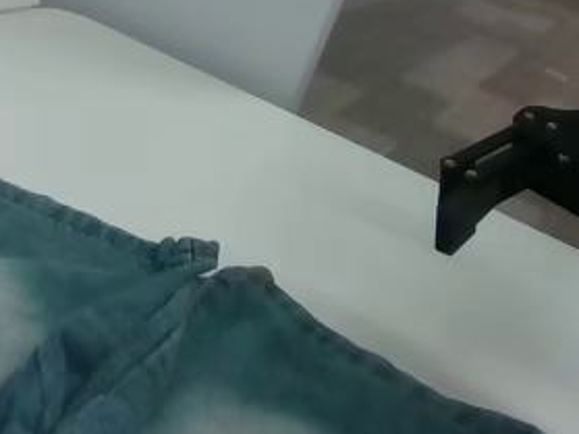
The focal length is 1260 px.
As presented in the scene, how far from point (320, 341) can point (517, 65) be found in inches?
193.23

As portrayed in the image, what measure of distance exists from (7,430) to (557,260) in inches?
20.13

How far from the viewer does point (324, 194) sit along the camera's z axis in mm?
794

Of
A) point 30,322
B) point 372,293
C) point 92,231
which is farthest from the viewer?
point 372,293

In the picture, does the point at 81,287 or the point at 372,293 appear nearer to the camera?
the point at 81,287

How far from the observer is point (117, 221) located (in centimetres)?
63.5

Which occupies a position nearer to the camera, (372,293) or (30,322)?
(30,322)

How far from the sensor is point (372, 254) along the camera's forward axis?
0.73 metres

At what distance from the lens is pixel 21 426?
41.1cm

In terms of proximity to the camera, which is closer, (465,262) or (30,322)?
(30,322)

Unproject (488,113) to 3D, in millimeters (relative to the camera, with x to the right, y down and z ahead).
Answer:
(684, -360, 4407)

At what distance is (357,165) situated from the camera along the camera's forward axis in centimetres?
87.5

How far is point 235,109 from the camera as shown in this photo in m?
0.89

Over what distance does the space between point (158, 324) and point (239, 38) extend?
20.38 inches

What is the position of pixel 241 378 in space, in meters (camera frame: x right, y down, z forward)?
(-0.020, 0.066, 0.518)

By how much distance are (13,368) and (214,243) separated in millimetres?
165

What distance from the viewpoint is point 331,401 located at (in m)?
0.53

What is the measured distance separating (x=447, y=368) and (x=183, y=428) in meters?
0.20

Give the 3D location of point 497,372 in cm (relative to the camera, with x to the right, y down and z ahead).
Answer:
(10.2, 7.7, 64.5)

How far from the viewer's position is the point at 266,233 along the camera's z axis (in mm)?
694

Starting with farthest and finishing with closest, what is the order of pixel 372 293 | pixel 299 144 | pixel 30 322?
pixel 299 144 → pixel 372 293 → pixel 30 322

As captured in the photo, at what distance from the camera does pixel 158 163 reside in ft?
2.40

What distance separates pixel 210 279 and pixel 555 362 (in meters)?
0.22
